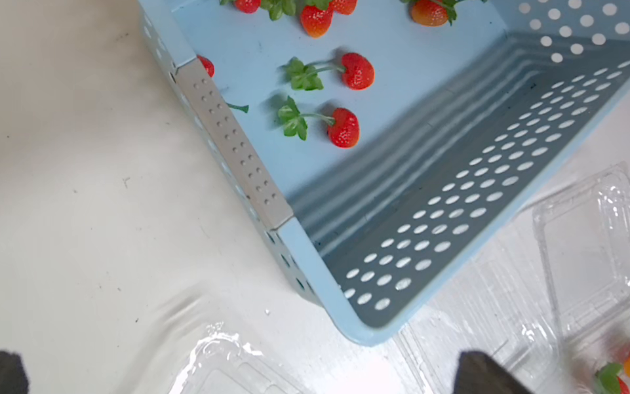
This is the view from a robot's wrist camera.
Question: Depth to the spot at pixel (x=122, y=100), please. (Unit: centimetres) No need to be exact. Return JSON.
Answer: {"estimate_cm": 25}

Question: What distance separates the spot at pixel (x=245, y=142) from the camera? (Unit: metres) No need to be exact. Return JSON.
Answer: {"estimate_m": 0.19}

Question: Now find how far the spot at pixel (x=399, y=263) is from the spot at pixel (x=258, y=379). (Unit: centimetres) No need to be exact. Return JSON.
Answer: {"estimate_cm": 10}

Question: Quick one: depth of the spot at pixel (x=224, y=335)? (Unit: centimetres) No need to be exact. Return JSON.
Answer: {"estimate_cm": 26}

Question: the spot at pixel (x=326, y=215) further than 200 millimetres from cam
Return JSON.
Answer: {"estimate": true}

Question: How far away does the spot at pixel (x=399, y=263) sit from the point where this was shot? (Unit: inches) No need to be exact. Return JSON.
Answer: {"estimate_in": 10}

